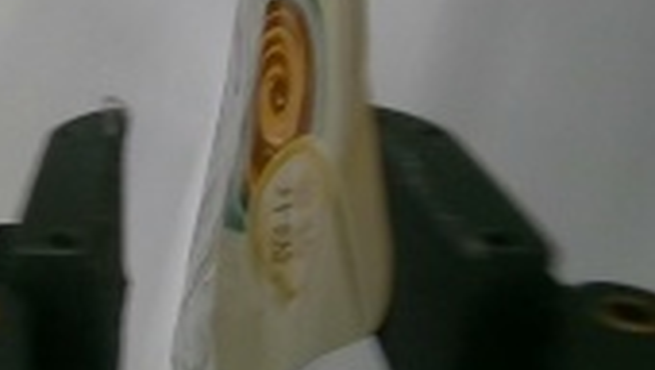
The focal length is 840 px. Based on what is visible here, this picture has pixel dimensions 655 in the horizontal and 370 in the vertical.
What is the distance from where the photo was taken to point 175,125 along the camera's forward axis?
1.037 feet

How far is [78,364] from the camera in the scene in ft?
0.252

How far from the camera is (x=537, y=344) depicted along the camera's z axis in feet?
0.267

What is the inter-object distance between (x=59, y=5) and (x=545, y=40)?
191 millimetres

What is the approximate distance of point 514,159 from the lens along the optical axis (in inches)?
12.58

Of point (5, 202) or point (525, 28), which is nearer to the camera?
point (5, 202)

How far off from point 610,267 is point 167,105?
0.165m

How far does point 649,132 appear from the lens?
1.069 feet

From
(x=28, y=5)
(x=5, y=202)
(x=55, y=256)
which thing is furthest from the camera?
(x=28, y=5)

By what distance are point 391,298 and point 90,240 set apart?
34mm

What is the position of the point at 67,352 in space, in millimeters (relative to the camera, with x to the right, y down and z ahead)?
(-24, 16, 76)

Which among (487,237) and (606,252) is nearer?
(487,237)

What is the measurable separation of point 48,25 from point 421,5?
0.150 m

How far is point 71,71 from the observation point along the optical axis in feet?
1.051

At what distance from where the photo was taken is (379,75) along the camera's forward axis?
12.91 inches

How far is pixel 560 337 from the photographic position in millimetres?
76

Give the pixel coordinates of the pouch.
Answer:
(290, 190)

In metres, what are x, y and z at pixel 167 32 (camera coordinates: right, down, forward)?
(-0.064, -0.061, 0.328)
